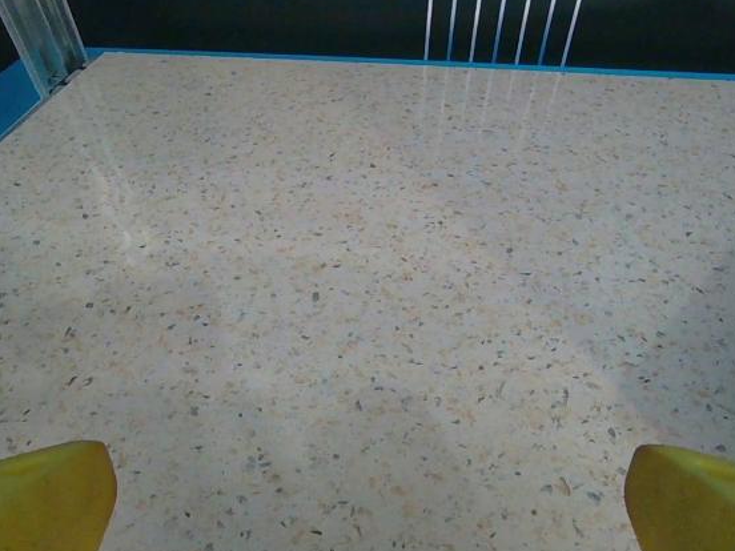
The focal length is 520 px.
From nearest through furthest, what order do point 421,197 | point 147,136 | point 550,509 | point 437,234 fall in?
point 550,509, point 437,234, point 421,197, point 147,136

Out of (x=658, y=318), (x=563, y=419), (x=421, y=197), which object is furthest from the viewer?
(x=421, y=197)

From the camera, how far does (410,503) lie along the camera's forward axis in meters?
0.164

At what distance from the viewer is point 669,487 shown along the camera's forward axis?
8.1 cm

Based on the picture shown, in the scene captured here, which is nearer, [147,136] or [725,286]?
[725,286]

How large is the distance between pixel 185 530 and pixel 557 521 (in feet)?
0.380

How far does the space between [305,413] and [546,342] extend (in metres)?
0.100

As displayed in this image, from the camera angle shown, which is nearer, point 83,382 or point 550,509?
point 550,509

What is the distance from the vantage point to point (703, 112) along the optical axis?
347mm

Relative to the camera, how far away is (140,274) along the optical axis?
0.238 meters

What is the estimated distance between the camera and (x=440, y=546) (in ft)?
0.510

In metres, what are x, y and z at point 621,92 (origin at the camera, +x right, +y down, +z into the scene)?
(0.179, -0.129, 0.366)

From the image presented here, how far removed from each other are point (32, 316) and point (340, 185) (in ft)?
0.529

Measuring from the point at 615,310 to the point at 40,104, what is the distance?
38.8 cm

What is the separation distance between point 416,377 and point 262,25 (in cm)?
36.1

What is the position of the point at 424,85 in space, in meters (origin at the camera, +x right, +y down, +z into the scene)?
(0.041, -0.137, 0.375)

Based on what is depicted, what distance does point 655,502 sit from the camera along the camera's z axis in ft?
0.278

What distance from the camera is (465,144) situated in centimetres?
31.9

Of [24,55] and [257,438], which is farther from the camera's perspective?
[24,55]

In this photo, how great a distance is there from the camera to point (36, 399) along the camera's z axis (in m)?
0.191

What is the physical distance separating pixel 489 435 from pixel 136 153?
260 millimetres

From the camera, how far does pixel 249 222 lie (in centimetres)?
26.4

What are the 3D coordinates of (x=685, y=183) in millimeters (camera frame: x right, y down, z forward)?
(177, -52, 290)
